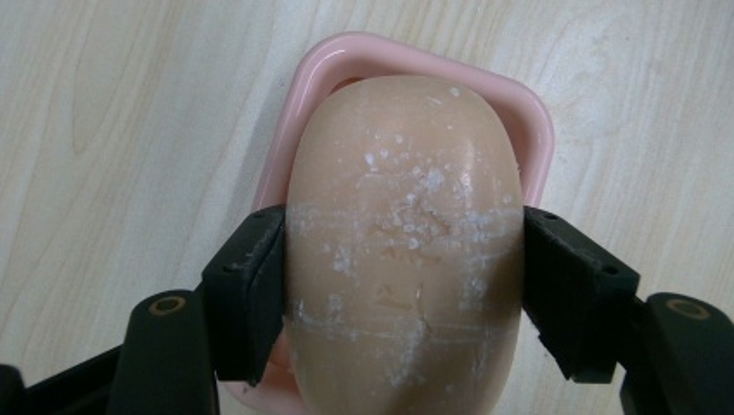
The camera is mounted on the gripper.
Depth of the point at (276, 25) from the viewer? Give it in centimeters. No need to be exact.
Roughly 14cm.
Camera distance of the point at (179, 217)? Give it in centimeters. No need to be exact.
Roughly 14cm.
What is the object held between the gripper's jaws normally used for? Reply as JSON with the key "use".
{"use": "washing hands and body"}
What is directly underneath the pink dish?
a light wood-grain surface
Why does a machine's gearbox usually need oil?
Oil reduces friction and wear between the gears and helps carry heat away.
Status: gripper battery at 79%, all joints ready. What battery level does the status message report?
79%
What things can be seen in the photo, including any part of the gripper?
soap bar, pink dish, black gripper jaws, wooden surface
Looking at this photo, what's the depth of the pink soap dish at (324, 66)? Give it in centimeters. No need to be exact.
Roughly 12cm.
Between the point at (684, 267) and the pink soap dish at (324, 66), what's the distance? Give it in centimeters. No need to be exact.
Roughly 16cm.
